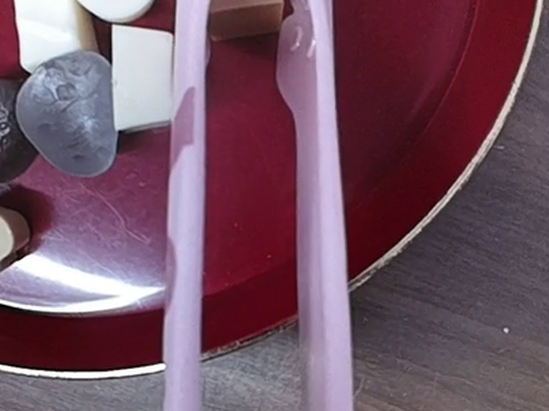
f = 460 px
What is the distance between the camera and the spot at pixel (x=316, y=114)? about 7.5 cm
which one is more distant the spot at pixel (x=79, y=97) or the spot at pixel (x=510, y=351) the spot at pixel (x=510, y=351)
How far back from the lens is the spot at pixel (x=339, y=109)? about 13.7 cm
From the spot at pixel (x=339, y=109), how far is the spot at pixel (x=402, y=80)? about 2.2 cm
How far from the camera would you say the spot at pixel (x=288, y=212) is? about 14.0 cm
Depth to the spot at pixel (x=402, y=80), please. about 13.7 cm
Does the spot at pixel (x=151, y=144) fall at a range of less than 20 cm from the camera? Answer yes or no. yes
